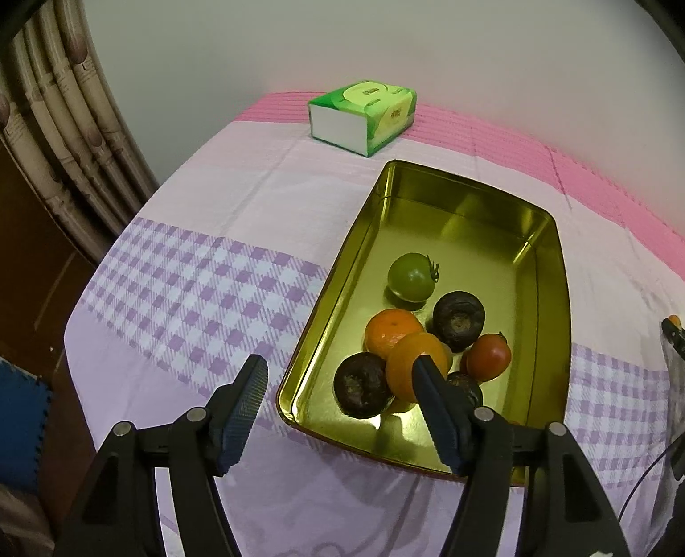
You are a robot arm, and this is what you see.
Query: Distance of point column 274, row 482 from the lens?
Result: 14.4 cm, roughly.
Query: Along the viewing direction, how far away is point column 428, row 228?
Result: Close to 25.2 cm.
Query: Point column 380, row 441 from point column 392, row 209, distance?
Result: Estimated: 20.7 cm.
